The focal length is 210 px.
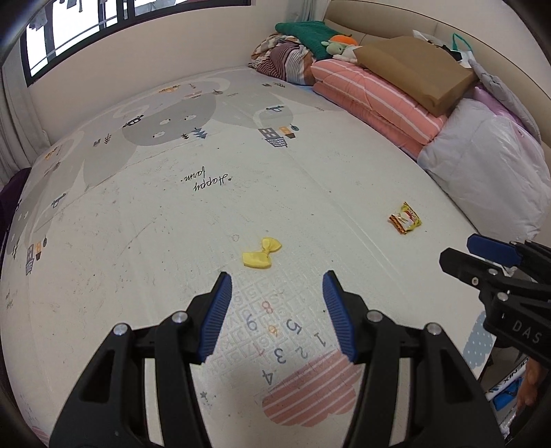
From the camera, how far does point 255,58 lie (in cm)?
99.9

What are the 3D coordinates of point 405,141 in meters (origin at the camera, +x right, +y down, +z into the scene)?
(0.432, -0.277, 0.577)

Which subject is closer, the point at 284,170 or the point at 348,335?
the point at 348,335

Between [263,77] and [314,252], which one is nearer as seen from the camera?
[314,252]

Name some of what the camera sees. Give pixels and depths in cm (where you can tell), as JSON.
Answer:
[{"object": "small yellow bow-shaped wrapper", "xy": [261, 253], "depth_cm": 34.7}, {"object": "plush toy", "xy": [338, 46], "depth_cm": 69.6}, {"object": "printed play mat", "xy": [172, 214], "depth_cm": 38.7}, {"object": "window", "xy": [69, 31]}, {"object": "brown paper parcel", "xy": [417, 69], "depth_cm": 42.8}, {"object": "green blanket", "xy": [306, 34]}]

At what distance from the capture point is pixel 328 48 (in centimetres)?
71.3

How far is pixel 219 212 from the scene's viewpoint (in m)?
0.40

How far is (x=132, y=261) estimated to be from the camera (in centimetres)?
32.2

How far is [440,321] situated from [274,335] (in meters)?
0.32

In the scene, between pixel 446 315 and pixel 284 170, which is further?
pixel 284 170

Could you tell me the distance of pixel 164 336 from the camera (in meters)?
0.06

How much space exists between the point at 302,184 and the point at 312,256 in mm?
173

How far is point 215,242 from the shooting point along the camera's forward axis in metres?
0.36

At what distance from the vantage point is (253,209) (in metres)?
0.41

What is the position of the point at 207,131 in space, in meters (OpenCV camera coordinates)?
(-0.199, -0.266, 0.544)

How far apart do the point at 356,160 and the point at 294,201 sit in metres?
0.24

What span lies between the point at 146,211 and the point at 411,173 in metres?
0.70

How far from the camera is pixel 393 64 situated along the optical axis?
0.48 metres
